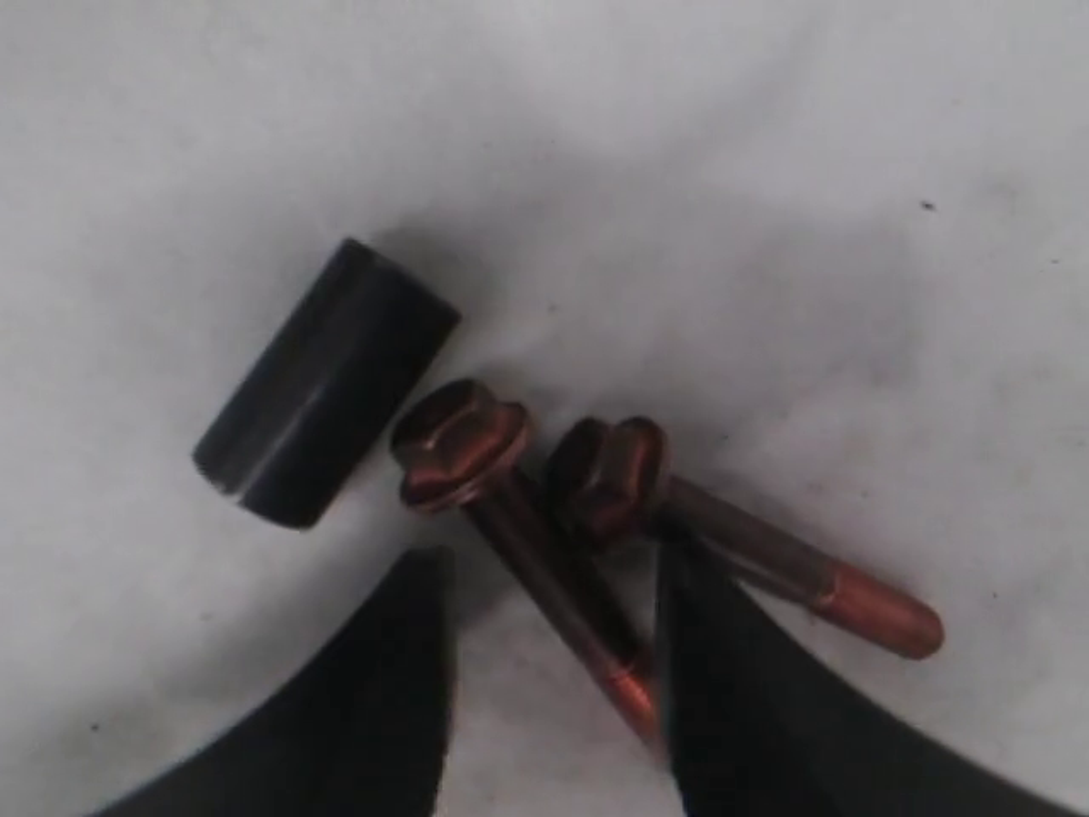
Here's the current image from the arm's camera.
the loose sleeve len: 33 mm
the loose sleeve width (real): 17 mm
